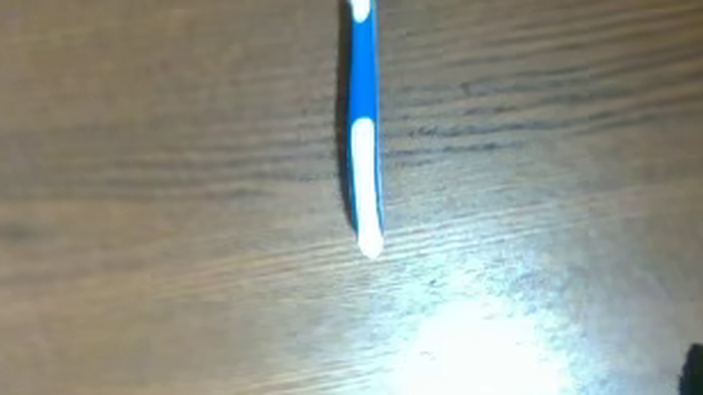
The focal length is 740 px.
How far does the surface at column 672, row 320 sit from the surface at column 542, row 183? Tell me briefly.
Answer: roughly 78mm
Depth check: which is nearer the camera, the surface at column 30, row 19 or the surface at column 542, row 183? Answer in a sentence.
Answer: The surface at column 30, row 19 sits closer.
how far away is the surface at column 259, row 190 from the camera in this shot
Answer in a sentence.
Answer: The surface at column 259, row 190 sits about 248mm away.
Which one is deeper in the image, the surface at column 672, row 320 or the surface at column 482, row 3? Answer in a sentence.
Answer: The surface at column 672, row 320 sits farther back.
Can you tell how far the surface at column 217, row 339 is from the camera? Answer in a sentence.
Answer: I'd say 267mm.
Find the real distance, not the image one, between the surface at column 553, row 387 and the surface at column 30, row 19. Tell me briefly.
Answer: About 228mm, straight-line.
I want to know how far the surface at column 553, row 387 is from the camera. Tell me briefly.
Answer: Estimated at 295mm.
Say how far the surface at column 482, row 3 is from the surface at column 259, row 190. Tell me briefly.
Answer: Looks like 95mm.
